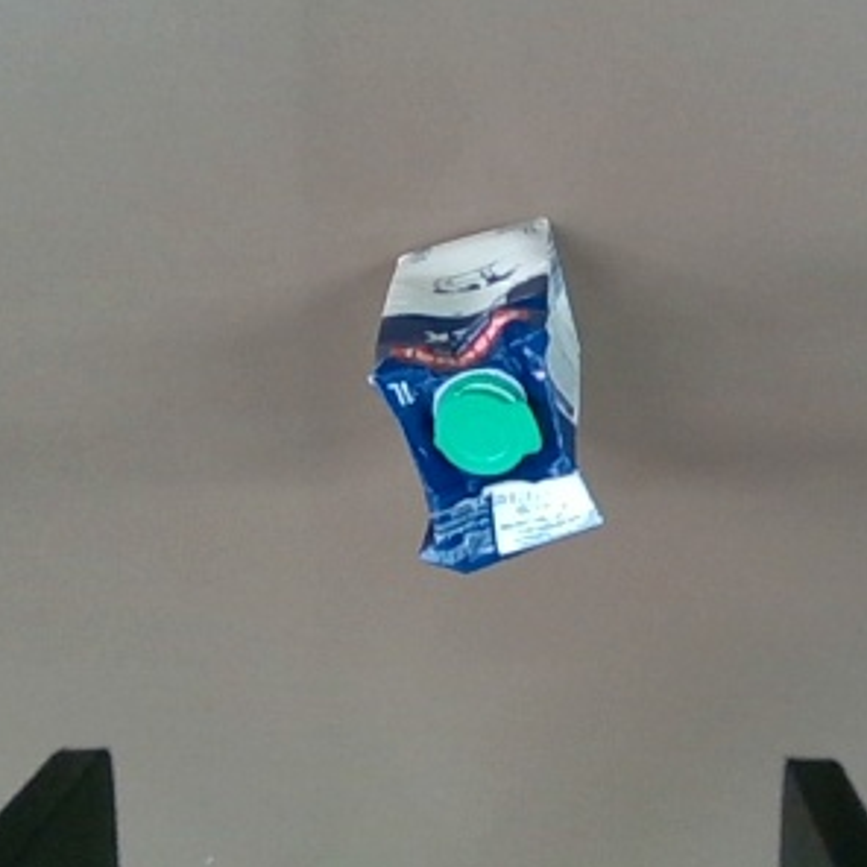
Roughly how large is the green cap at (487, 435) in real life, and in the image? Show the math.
Physical size: about 3.5 cm
Edges: (461, 373), (503, 473)
Apparent size = sqrt((503 - 461)^2 + (473 - 373)^2) = 108 px
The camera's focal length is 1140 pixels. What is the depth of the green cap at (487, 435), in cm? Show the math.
Depth = focal length * physical size / apparent size = 1140 * 3.5 / 108 = 36.9 cm
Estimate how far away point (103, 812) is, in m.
0.146
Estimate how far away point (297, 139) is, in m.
0.528
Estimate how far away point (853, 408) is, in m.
0.576
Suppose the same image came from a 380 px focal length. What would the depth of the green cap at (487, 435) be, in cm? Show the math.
Depth = focal length * physical size / apparent size = 380 * 3.5 / 108 = 12.3 cm
